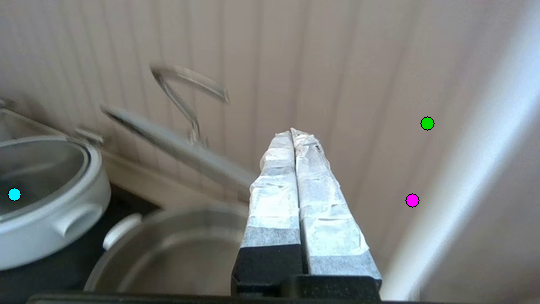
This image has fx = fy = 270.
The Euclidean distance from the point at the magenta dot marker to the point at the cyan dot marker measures 85.2 centimeters.
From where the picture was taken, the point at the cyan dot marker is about 62.6 centimeters away.
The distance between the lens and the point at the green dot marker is 38.1 centimeters.
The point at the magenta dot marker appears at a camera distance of 44.3 centimeters.
